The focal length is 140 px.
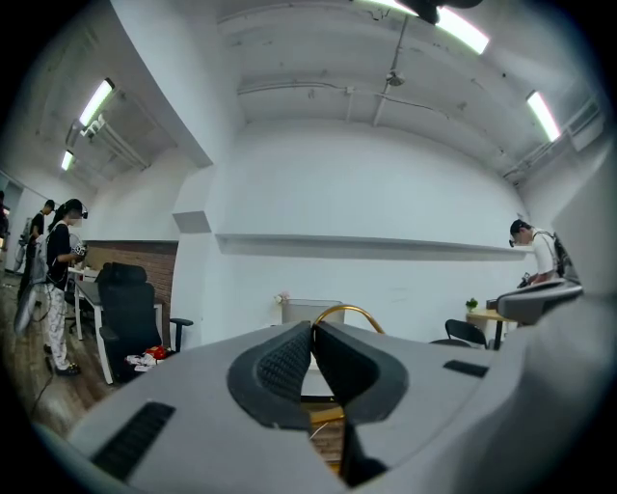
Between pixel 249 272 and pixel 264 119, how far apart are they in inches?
78.39

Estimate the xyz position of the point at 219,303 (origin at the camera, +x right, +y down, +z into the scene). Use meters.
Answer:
(-0.821, 0.513, 1.145)

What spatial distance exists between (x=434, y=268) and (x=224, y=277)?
6.573 feet

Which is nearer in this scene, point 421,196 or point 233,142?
point 421,196

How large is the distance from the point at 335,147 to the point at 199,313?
2.021 meters

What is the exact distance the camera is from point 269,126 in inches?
59.28

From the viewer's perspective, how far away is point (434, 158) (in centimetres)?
134.5

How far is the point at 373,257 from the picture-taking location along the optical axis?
121.2 cm

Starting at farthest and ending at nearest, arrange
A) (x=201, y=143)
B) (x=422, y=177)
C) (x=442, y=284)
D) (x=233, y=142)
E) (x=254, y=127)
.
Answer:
(x=254, y=127)
(x=233, y=142)
(x=422, y=177)
(x=442, y=284)
(x=201, y=143)

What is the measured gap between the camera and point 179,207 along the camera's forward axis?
3.387 ft

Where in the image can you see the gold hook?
[346,307]

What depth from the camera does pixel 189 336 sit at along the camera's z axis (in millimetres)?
894

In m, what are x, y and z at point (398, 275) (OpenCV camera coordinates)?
(0.787, 0.254, 1.164)

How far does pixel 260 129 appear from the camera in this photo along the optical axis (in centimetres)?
149.8

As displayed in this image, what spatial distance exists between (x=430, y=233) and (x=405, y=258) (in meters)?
0.329

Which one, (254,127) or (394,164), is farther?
(254,127)

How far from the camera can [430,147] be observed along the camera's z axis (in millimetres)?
1405

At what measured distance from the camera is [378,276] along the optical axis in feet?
3.840
